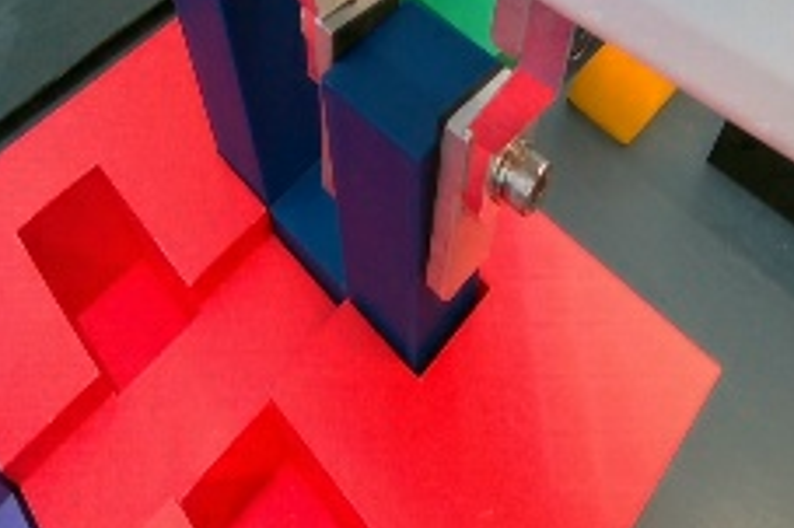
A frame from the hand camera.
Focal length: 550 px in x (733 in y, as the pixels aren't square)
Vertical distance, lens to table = 7.8 inches
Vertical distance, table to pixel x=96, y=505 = 1.5 inches
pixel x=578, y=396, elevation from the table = 2.0 inches
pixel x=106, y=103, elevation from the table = 1.9 inches
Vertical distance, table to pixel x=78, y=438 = 1.5 inches
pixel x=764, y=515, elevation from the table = 0.0 inches
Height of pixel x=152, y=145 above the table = 1.9 inches
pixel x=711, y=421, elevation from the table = 0.0 inches
